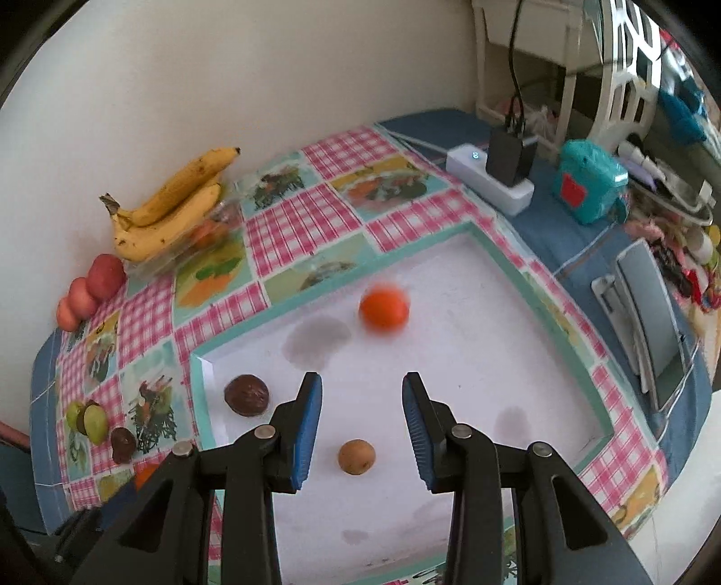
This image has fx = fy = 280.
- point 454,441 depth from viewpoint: 7 cm.
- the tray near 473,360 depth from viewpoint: 20 cm.
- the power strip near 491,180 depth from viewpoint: 27 cm.
